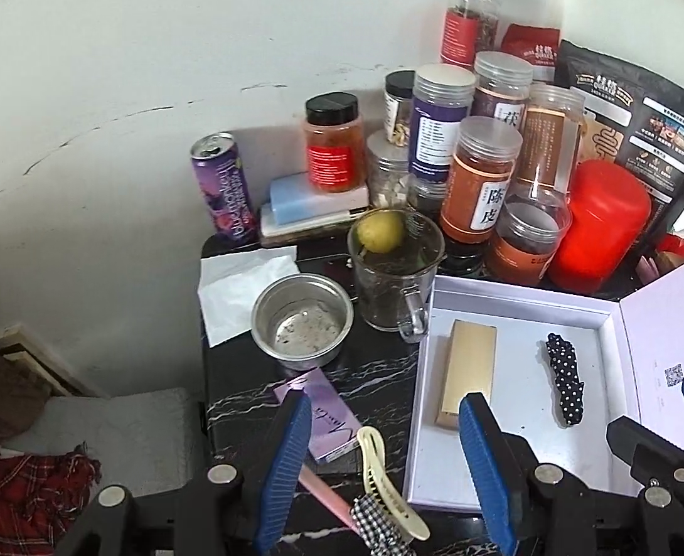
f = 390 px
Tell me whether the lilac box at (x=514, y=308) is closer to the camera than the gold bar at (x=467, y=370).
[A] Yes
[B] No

B

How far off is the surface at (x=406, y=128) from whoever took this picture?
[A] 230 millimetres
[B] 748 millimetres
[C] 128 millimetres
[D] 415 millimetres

D

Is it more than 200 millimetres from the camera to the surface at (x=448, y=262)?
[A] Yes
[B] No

A

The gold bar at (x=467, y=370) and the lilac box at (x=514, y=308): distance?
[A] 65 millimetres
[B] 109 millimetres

B

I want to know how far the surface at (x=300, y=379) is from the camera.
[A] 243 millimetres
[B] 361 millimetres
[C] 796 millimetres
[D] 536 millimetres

B

